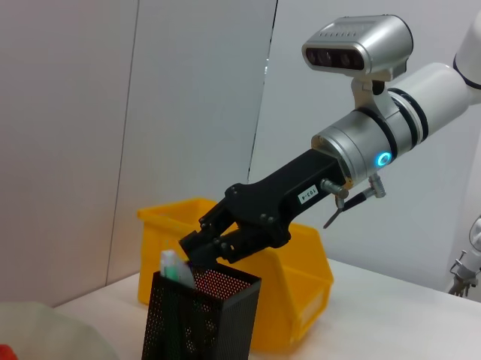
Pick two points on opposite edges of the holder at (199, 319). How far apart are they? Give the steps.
Actual span ≈ 9.6 cm
Opposite edges: (149, 307), (254, 321)
Span in the image = √((254 − 149)² + (321 − 307)²) = 106 px
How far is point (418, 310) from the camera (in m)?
0.691
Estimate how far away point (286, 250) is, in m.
0.600
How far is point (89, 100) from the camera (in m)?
0.513
